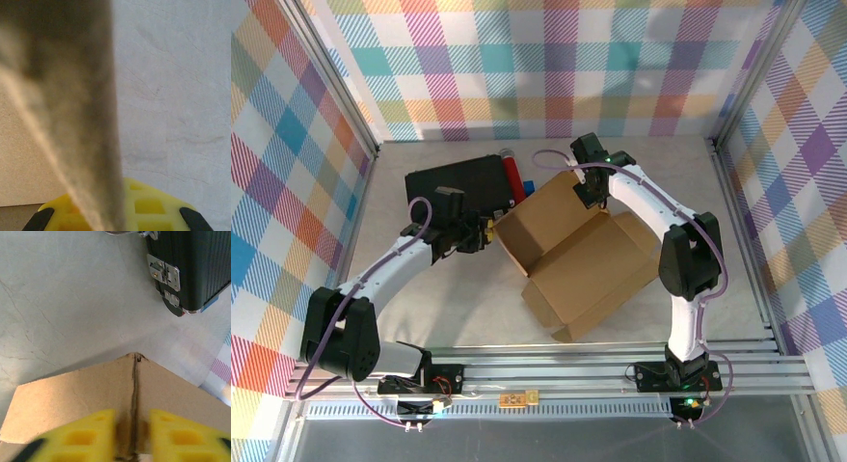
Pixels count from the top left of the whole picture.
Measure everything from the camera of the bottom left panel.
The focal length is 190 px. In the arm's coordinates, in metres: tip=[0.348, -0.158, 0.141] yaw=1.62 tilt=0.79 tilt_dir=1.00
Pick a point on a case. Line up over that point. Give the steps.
Case: at (210, 264)
Where the gripper would land: (131, 418)
Error right in the image ≈ 0.127 m
Error up in the image ≈ 0.017 m
Image right, in the arm's axes = (cos(yaw), sin(yaw)) = (cos(1.62), sin(1.62)) = (-0.049, 0.999)
Image up, in the arm's axes = (-sin(yaw), cos(yaw)) = (-0.999, -0.049)
Move = error right * image right + error up * image up = 0.127 * (-0.049, 0.999) + 0.017 * (-0.999, -0.049) = (-0.023, 0.126) m
Target = tip + move = (0.348, -0.158) + (-0.023, 0.126) = (0.325, -0.032) m
Distance to move = sqrt((-0.023)^2 + 0.126^2) = 0.128 m
Lined up already (within 0.02 m)? 0.128 >= 0.02, so no
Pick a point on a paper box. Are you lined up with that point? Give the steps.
Paper box: at (66, 399)
Where the gripper would land: (131, 418)
Error right in the image ≈ -0.020 m
Error up in the image ≈ -0.039 m, after correcting for the viewing angle (in raw pixels, the point is above the landing spot)
Image right, in the arm's axes = (cos(yaw), sin(yaw)) = (cos(1.62), sin(1.62)) = (-0.049, 0.999)
Image up, in the arm's axes = (-sin(yaw), cos(yaw)) = (-0.999, -0.049)
Move = error right * image right + error up * image up = -0.020 * (-0.049, 0.999) + (-0.039) * (-0.999, -0.049) = (0.040, -0.018) m
Target = tip + move = (0.348, -0.158) + (0.040, -0.018) = (0.388, -0.176) m
Distance to move = sqrt(0.040^2 + (-0.018)^2) = 0.044 m
Lined up (within 0.02 m)? 0.044 >= 0.02, so no
